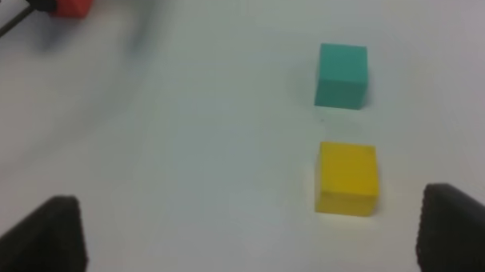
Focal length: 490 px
Give me the fingertip distance to the teal cube at (342, 75).
[A] 39 inches
[B] 6 inches
[C] 12 inches
[D] 22 inches
-> C
side-to-side offset of the yellow cube at (346, 178) from fingertips
[A] 3 inches left
[B] 3 inches right
-> B
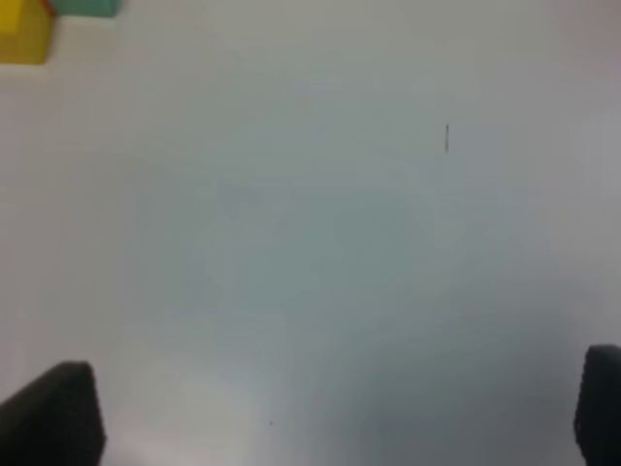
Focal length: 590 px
Give me the fingertip distance to the yellow block at (23, 34).
[A] 14 inches
[B] 27 inches
-> A
